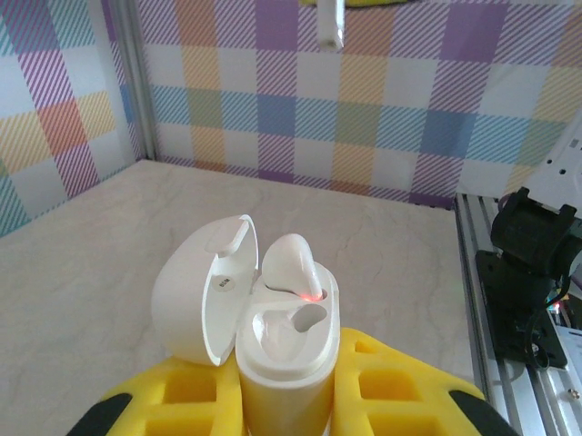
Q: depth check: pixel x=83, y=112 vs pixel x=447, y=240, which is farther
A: That would be pixel x=83, y=112.
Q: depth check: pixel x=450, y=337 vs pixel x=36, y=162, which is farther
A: That would be pixel x=36, y=162.
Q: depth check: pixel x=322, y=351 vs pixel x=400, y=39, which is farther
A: That would be pixel x=400, y=39.
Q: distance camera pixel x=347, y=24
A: Around 0.653 m.
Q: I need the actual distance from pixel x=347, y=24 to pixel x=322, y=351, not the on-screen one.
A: 0.708 m or so.
